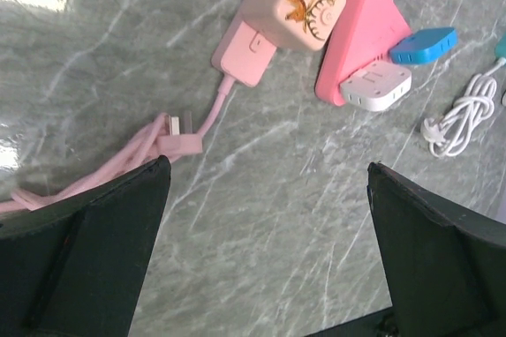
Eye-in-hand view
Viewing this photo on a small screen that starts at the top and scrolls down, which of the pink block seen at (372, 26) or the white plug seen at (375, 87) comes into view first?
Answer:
the pink block
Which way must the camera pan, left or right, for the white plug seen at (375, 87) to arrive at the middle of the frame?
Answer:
right
